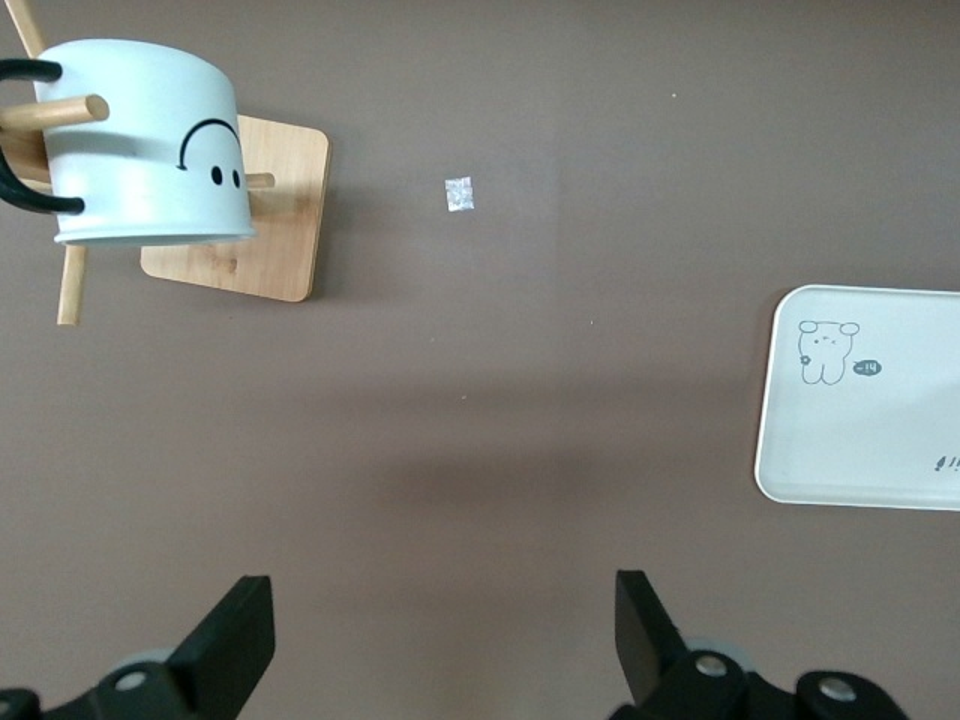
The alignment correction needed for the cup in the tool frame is 14.9 centimetres left and 14.1 centimetres up.
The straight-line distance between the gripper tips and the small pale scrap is 44.5 centimetres.
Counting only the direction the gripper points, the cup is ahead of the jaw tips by 11.7 centimetres.
